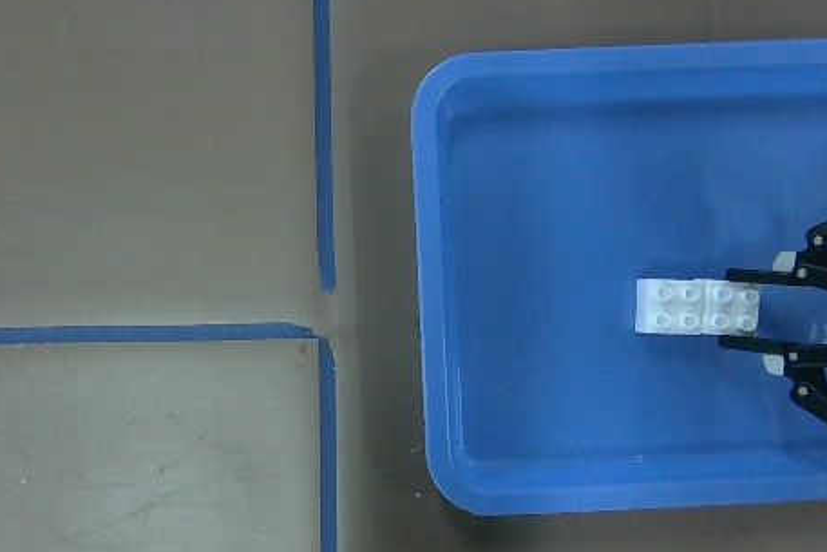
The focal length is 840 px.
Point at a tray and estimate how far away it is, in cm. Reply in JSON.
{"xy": [581, 172], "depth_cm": 51.2}
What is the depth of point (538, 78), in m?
0.487
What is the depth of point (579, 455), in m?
0.512
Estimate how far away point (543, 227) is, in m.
0.512
